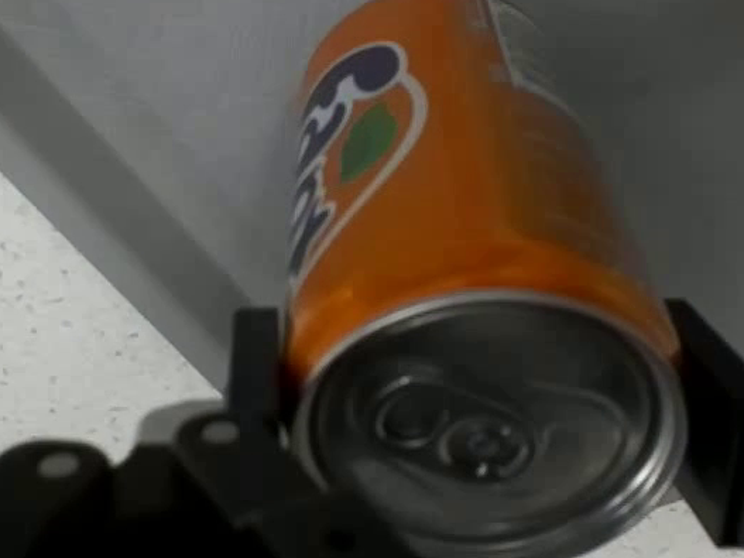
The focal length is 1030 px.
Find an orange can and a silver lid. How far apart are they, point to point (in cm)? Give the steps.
Orange can: pixel (479, 324), depth ~ 14.1 cm
Silver lid: pixel (492, 413), depth ~ 14.8 cm
Difference in the image plane ~ 1.4 cm
Depth difference = 14.8 - 14.1 = 0.7 cm
Total distance = sqrt(difference in the image plane**2 + depth difference**2) = sqrt(1.4**2 + 0.7**2) = 1.6 cm
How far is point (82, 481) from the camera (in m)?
0.112
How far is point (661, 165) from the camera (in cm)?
25.4
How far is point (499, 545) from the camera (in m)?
0.158
